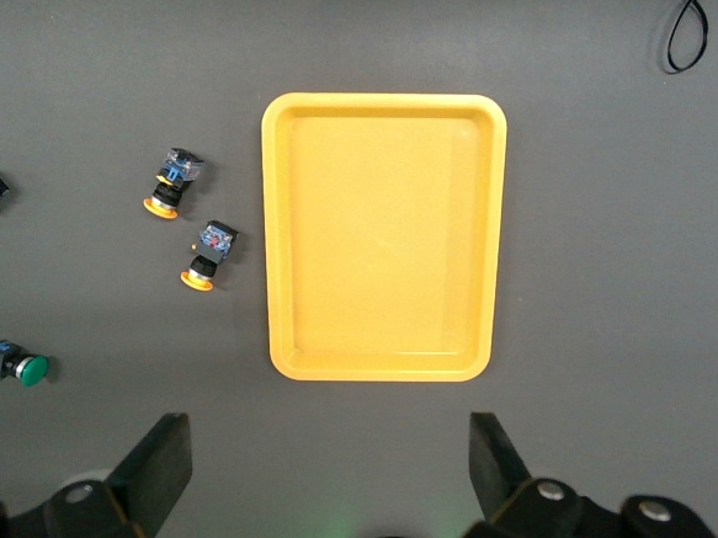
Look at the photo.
From where this photo was taken, how far away is pixel (578,239)?
~571 millimetres
Less than 800 millimetres between the lens and pixel (272,286)?
Yes
How far into the scene is pixel (609,309), counting from the camera?
~592 millimetres
Which object lies further away from the lens, pixel (298,500) or pixel (443,123)?
Pixel (298,500)
the depth at pixel (628,363)?
~610 millimetres
What's the spatial distance between pixel (609,309) and pixel (628,363)?
~81 millimetres
What is the distance between the camera and pixel (488,252)?
~548 millimetres
